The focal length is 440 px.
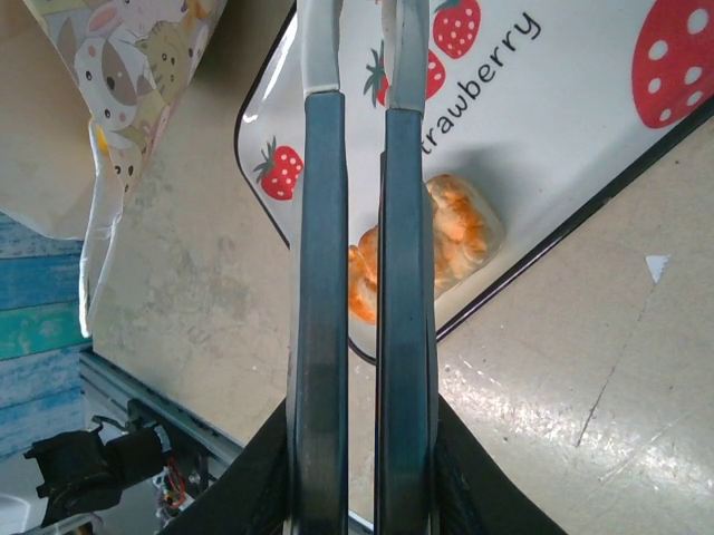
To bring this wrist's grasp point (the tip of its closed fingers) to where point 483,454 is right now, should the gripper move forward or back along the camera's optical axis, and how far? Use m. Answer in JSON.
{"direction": "back", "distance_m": 0.024}

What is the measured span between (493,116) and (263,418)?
0.349 metres

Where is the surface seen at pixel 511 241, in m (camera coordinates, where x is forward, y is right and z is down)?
(0.258, 0.091, -0.014)

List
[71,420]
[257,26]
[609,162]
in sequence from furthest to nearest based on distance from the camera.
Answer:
[71,420], [257,26], [609,162]

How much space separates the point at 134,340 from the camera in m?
0.620

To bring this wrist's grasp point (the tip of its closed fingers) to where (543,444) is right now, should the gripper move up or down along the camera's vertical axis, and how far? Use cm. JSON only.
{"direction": "down", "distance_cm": 7.5}

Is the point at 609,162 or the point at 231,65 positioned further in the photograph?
the point at 231,65

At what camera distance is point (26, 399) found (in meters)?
0.723

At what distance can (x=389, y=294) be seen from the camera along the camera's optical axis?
0.258 ft

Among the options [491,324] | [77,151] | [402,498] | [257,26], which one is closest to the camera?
[402,498]

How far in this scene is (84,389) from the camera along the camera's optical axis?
77.7cm

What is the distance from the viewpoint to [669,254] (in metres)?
0.211

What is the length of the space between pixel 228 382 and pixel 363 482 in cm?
19.3

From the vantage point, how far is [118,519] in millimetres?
725

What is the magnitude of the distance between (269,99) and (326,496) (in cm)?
36.2

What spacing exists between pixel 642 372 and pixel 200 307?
16.68 inches

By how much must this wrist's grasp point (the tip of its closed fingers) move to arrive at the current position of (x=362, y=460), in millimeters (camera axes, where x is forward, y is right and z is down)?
(260, 3, 127)

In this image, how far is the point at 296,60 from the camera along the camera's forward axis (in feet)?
1.167

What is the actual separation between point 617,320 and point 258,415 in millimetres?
343

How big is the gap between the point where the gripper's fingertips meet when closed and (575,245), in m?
0.190

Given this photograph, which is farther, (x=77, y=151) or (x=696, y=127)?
(x=77, y=151)

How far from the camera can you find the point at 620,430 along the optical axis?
0.233 meters

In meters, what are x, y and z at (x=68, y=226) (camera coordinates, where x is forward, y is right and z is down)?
(0.322, -0.215, -0.028)

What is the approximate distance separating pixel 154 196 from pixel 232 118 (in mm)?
185

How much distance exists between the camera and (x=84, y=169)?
0.343 m

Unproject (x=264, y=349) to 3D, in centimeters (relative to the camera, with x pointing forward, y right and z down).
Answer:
(42.6, -9.0, 8.2)

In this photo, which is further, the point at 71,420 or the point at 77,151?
the point at 71,420
